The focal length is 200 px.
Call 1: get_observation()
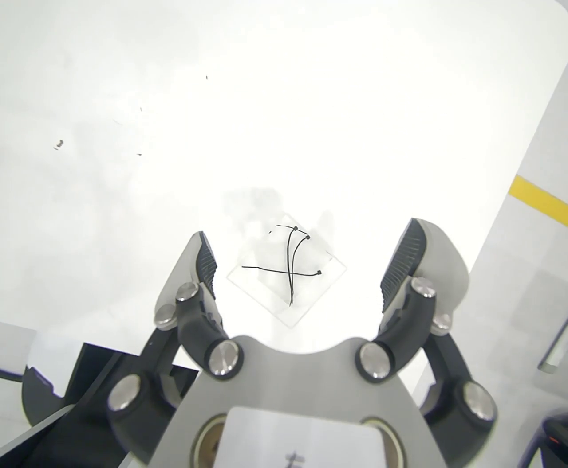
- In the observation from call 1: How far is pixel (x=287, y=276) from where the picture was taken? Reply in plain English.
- Relative to the camera, pixel (x=287, y=276) sits at a depth of 25.7 cm.
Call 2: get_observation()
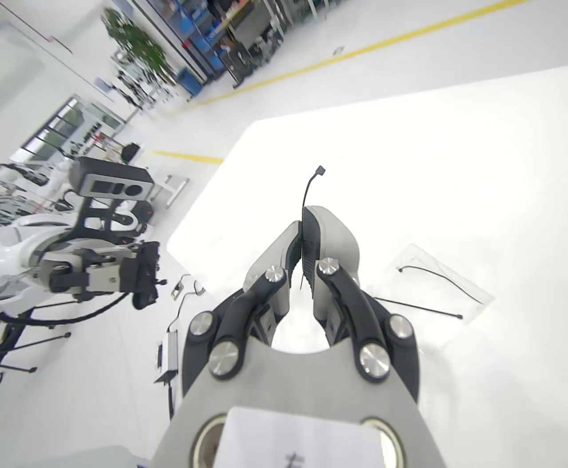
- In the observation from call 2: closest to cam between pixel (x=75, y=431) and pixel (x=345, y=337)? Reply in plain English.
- Between pixel (x=75, y=431) and pixel (x=345, y=337), the one more in the foreground is pixel (x=345, y=337).
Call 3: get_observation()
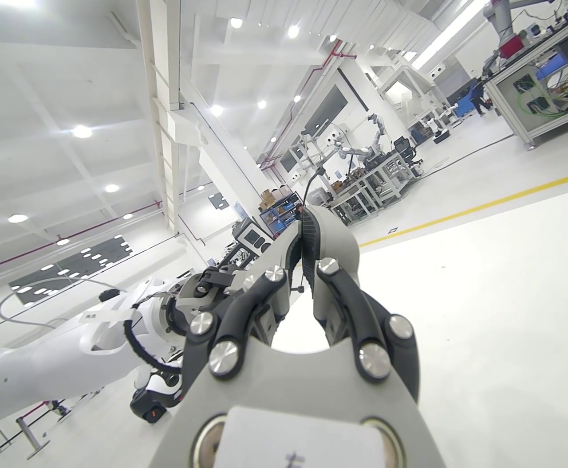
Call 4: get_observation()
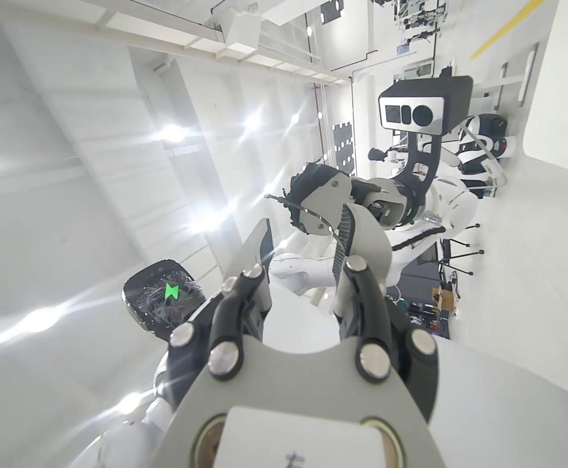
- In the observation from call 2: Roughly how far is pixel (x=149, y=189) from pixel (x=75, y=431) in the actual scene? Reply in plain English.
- Taking depth into account, pixel (x=149, y=189) and pixel (x=75, y=431) are 262.0 cm apart.
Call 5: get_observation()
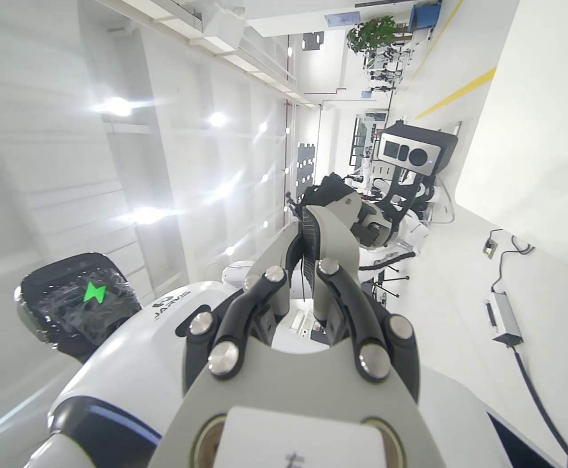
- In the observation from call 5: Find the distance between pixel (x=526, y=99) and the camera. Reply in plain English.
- From where the picture was taken, pixel (x=526, y=99) is about 38.5 cm away.
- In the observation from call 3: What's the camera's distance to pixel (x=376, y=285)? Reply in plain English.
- Pixel (x=376, y=285) sits 52.2 cm from the camera.
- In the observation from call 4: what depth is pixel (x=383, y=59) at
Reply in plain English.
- Relative to the camera, pixel (x=383, y=59) sits at a depth of 550.9 cm.
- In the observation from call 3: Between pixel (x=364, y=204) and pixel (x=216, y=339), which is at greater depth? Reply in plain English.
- Between pixel (x=364, y=204) and pixel (x=216, y=339), the one lying at greater depth is pixel (x=364, y=204).
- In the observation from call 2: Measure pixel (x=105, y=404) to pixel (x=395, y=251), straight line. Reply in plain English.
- Between pixel (x=105, y=404) and pixel (x=395, y=251), the distance is 239.6 cm.
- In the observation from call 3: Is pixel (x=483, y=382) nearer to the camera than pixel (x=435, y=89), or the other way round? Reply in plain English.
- For pixel (x=435, y=89) versus pixel (x=483, y=382), closer to the camera is pixel (x=483, y=382).
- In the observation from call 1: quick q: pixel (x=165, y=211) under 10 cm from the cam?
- No
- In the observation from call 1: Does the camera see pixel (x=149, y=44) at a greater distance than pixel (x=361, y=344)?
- Yes
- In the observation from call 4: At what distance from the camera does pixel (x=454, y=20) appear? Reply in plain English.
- Pixel (x=454, y=20) is at a depth of 391.3 cm.
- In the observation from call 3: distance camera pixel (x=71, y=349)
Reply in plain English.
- Pixel (x=71, y=349) sits 24.5 cm from the camera.
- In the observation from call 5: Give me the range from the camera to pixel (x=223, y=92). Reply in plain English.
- Pixel (x=223, y=92) lies at roughly 500.7 cm from the camera.
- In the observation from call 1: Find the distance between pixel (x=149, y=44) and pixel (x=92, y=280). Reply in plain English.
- The straight-line distance between pixel (x=149, y=44) and pixel (x=92, y=280) is 26.8 cm.
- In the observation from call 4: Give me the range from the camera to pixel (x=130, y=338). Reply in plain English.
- Looking through the camera, pixel (x=130, y=338) is about 286.7 cm away.
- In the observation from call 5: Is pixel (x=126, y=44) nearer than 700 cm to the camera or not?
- Yes
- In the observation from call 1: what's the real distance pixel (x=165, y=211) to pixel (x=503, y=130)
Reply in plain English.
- Between pixel (x=165, y=211) and pixel (x=503, y=130), the distance is 43.7 cm.
